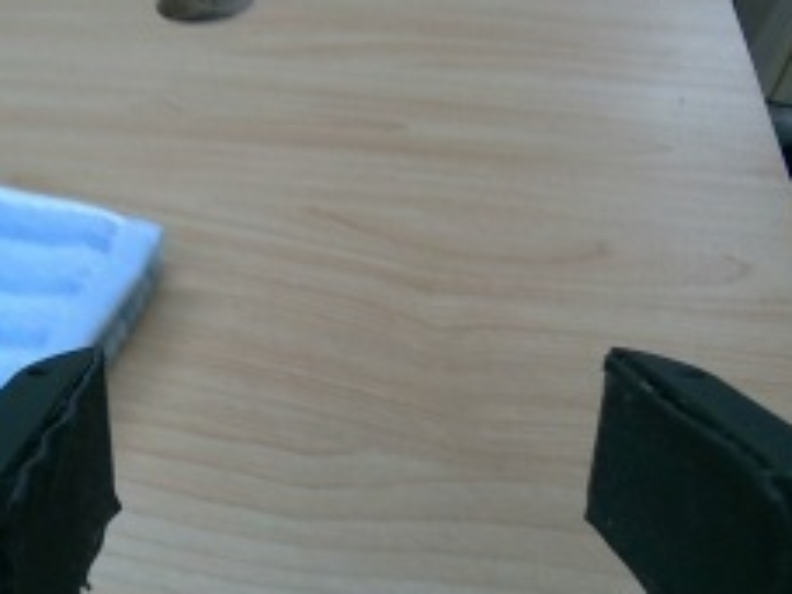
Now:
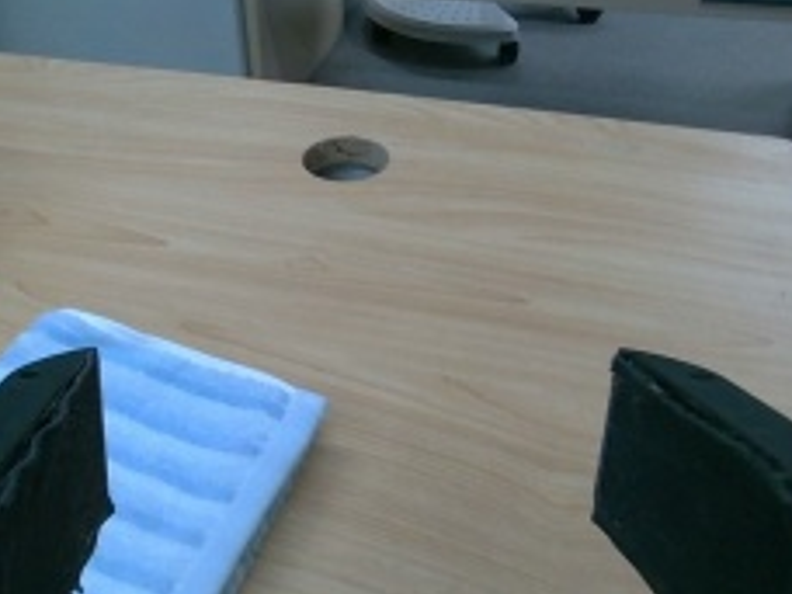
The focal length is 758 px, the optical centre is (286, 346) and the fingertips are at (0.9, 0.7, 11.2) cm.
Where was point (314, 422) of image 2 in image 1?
[147, 252]
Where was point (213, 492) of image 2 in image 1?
[22, 338]
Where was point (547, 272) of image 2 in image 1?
[429, 97]
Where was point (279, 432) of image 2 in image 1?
[105, 265]
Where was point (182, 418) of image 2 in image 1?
out of view
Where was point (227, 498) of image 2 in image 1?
[39, 343]
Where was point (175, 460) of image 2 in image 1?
out of view
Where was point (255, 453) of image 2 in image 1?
[75, 290]
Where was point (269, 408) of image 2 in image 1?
[92, 240]
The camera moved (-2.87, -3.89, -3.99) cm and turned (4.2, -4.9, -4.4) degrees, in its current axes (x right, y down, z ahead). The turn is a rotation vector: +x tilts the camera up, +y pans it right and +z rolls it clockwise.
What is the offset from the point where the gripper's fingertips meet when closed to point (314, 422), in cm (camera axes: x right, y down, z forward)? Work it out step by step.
Match in image 1: (147, 252)
Lens distortion: small
With the camera's turn undone = (147, 252) rotated by (-4.2, 4.9, 4.4) degrees = (219, 301)
Parallax in y = 301 - 422 = -121 px
Pixels from centre = 301 - 346 = -45 px
Depth = (focal length × move down - pixels from centre × move ahead) / parallax = (758 × (-3.89) - (-45) × (-3.99)) / (-121) = (-2948.62 - 179.55) / (-121) = -3128.17 / (-121) = 25.9 cm
Right of the camera = (x - centre x) × depth / focal length = (314 - 286) × 25.9 / 758 = 1.0 cm
Down from the camera = (y - centre y) × depth / focal length = (422 - 346) × 25.9 / 758 = 2.6 cm
From the fingertips = (right, down, depth) - fingertips = (1.0, 2.6, 25.9) - (0.9, 0.7, 11.2) = (0.1, 1.9, 14.7) cm
Between the fingers? no
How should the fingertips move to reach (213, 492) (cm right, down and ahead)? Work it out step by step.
Match in image 1: (22, 338)
Lens distortion: small
With the camera's turn undone = (22, 338) rotated by (-4.2, 4.9, 4.4) degrees = (92, 376)
Parallax in x = 92 - 213 = -121 px
Pixels from centre = 92 - 286 = -194 px
Depth = (focal length × move right - pixels from centre × move ahead) / parallax = (758 × (-2.87) - (-194) × (-3.99)) / (-121) = (-2175.46 - 774.06) / (-121) = -2949.52 / (-121) = 24.4 cm
Right of the camera = (x - centre x) × depth / focal length = (213 - 286) × 24.4 / 758 = -2.3 cm
Down from the camera = (y - centre y) × depth / focal length = (492 - 346) × 24.4 / 758 = 4.7 cm
From the fingertips = (right, down, depth) - fingertips = (-2.3, 4.7, 24.4) - (0.9, 0.7, 11.2) = (-3.2, 4.0, 13.2) cm
Between the fingers? no
